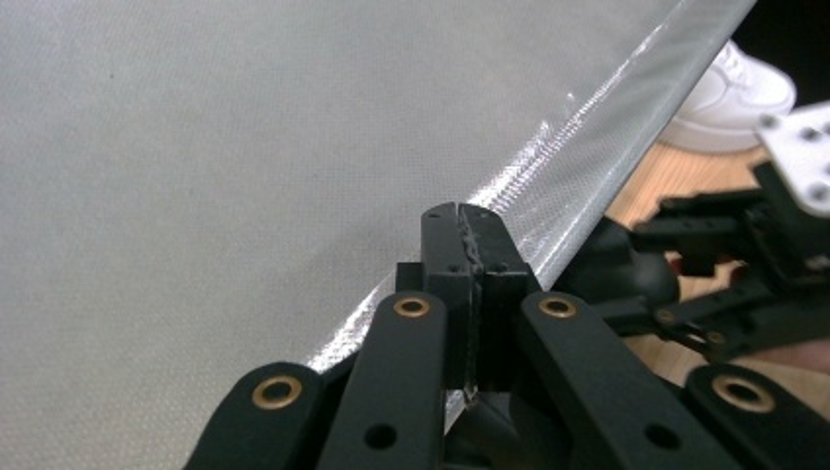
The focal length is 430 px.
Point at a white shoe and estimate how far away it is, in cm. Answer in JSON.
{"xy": [744, 91], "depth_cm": 40.0}
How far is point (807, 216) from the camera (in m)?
0.175
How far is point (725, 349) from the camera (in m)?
0.199
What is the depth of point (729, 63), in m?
0.393
